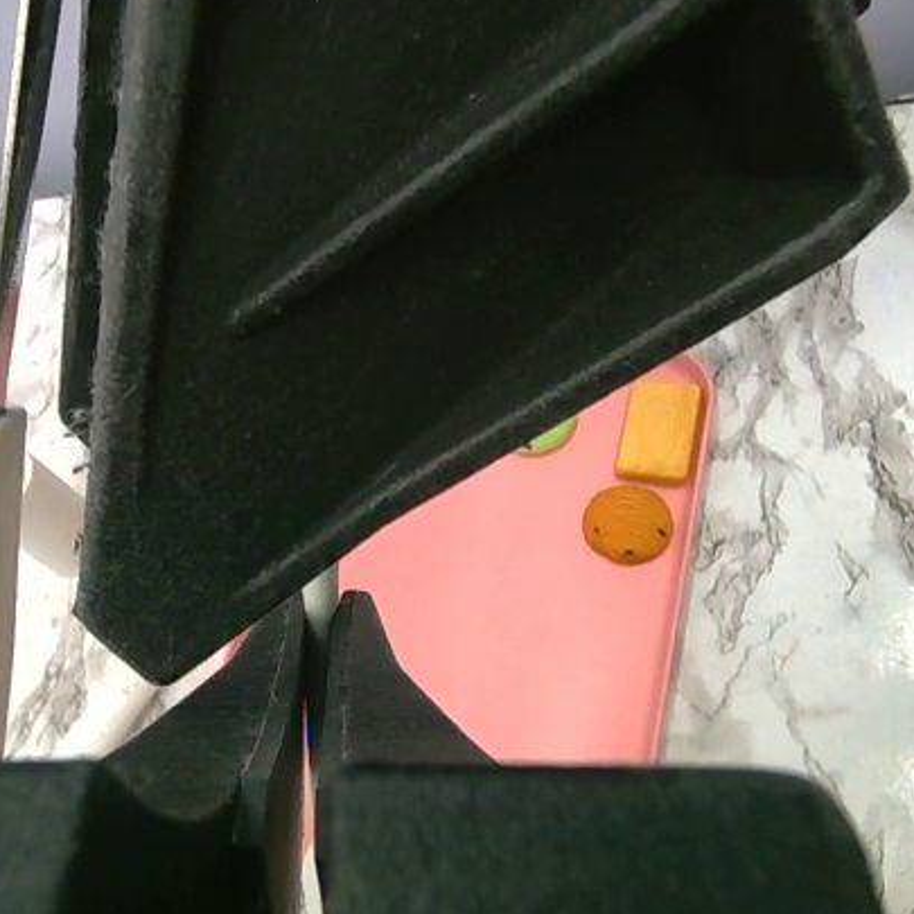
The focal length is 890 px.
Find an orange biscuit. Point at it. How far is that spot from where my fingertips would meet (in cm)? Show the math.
Where the fingertips would meet: pixel (326, 613), depth ≈ 14.9 cm
Orange biscuit: pixel (666, 411), depth ≈ 45.5 cm
Ahead = object depth - fingertip depth = 45.5 - 14.9 = 30.6 cm
Right of the fingertips ≈ 16.2 cm
Down from the fingertips ≈ -6.5 cm
Total distance = √(ahead² + right² + down²) = √(30.6² + 16.2² + (-6.5)²) = 35.2 cm
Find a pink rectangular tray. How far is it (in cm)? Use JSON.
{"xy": [542, 642], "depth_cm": 43.2}
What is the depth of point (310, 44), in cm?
6.8
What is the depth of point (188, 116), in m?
0.068
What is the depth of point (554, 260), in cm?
8.1
